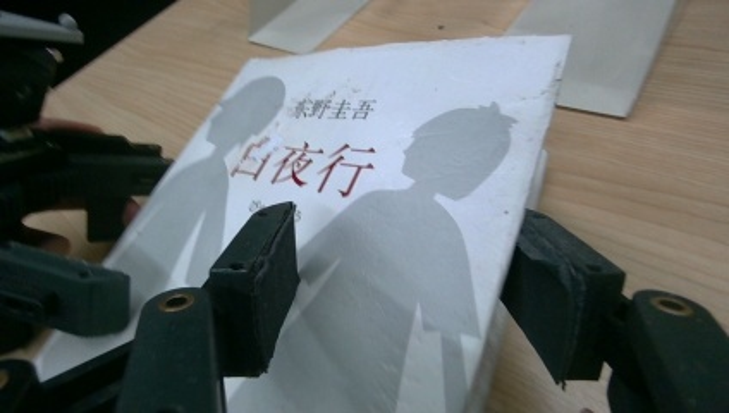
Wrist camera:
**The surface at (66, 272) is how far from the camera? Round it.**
I'd say 0.12 meters.

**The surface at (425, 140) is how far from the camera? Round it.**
I'd say 0.10 meters.

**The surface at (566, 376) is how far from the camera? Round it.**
I'd say 0.07 meters.

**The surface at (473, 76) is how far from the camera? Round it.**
I'd say 0.11 meters.

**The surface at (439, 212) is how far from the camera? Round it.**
I'd say 0.09 meters.

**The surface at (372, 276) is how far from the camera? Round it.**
I'd say 0.08 meters.

